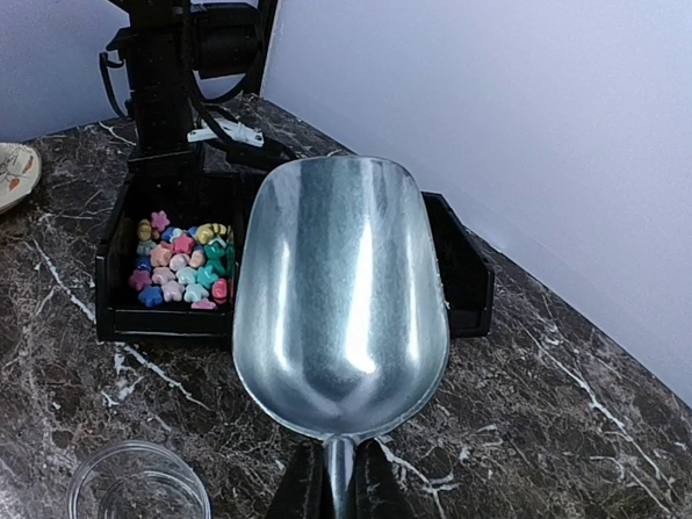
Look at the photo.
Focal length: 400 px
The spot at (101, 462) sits 9 inches from the camera.
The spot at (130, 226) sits 13 inches from the camera.
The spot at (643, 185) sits 17 inches from the camera.
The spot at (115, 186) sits 18 inches from the camera.
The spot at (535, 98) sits 19 inches from the camera.
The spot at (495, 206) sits 23 inches from the camera.
